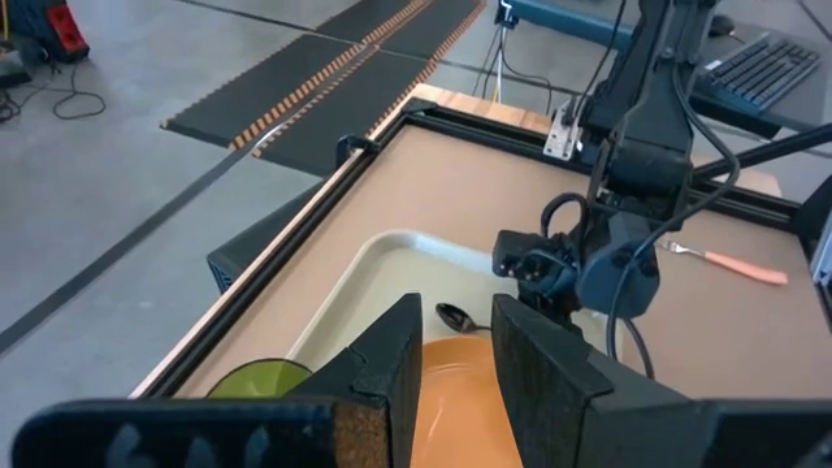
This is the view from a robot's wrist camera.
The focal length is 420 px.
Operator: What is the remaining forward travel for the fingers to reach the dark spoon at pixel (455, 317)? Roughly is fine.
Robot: around 37 centimeters
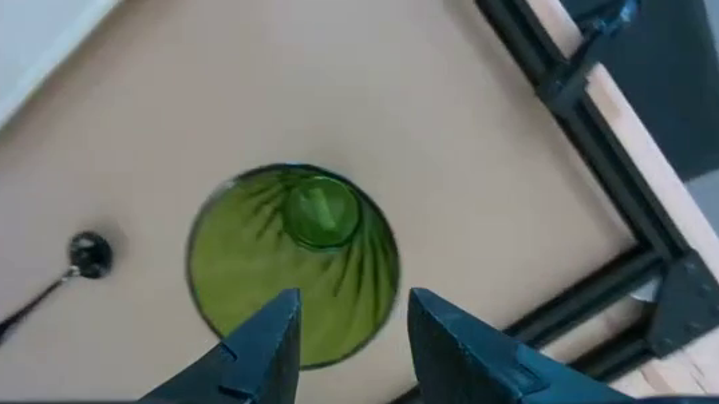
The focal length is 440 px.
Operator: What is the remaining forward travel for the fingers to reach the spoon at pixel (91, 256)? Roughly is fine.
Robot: around 22 centimeters
